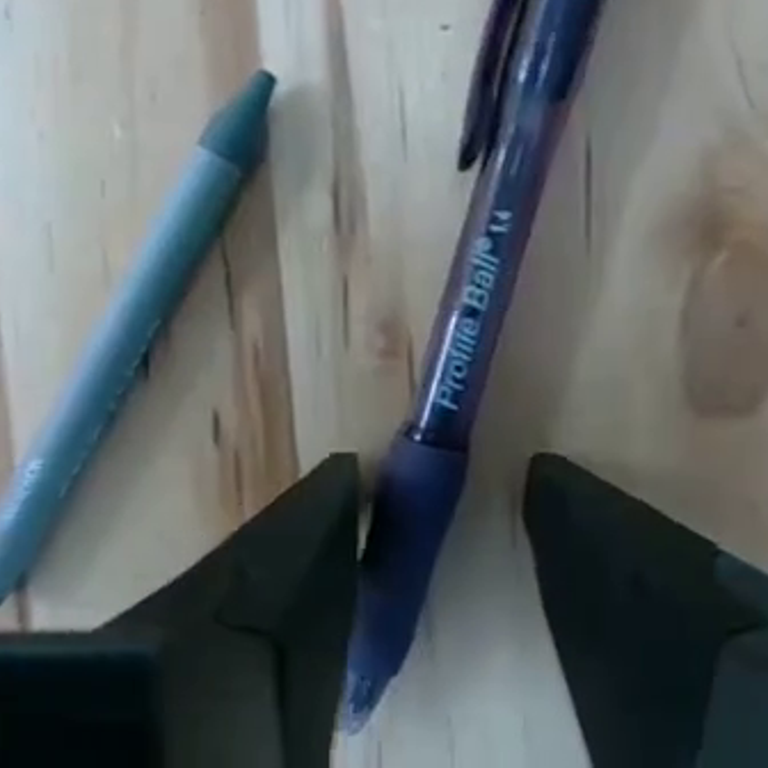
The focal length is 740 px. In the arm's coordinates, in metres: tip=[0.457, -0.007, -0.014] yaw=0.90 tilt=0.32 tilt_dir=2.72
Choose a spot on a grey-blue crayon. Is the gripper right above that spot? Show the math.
Grey-blue crayon: pixel (229, 154)
Going straight down, the gripper lands at: (457, 492)
Error right in the picture ≈ -0.030 m
Error up in the picture ≈ 0.048 m
Picture right, in the arm's axes = (cos(yaw), sin(yaw)) = (cos(0.90), sin(0.90)) = (0.622, 0.783)
Picture up, in the arm's axes = (-sin(yaw), cos(yaw)) = (-0.783, 0.622)
Move = error right × picture right + error up × picture up = -0.030 × (0.622, 0.783) + 0.048 × (-0.783, 0.622) = (-0.056, 0.006) m
Goal = tip + move = (0.457, -0.007) + (-0.056, 0.006) = (0.401, -0.001) m
Distance to move = √((-0.056)² + 0.006²) = 0.056 m
Lined up (within 0.02 m)? 0.056 ≥ 0.02, so no
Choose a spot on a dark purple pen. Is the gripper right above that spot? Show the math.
Dark purple pen: pixel (554, 26)
Going straight down, the gripper lands at: (457, 492)
Error right in the picture ≈ 0.012 m
Error up in the picture ≈ 0.062 m
Picture right, in the arm's axes = (cos(yaw), sin(yaw)) = (cos(0.90), sin(0.90)) = (0.622, 0.783)
Picture up, in the arm's axes = (-sin(yaw), cos(yaw)) = (-0.783, 0.622)
Move = error right × picture right + error up × picture up = 0.012 × (0.622, 0.783) + 0.062 × (-0.783, 0.622) = (-0.041, 0.048) m
Goal = tip + move = (0.457, -0.007) + (-0.041, 0.048) = (0.416, 0.041) m
Distance to move = √((-0.041)² + 0.048²) = 0.063 m
Lined up (within 0.02 m)? 0.063 ≥ 0.02, so no
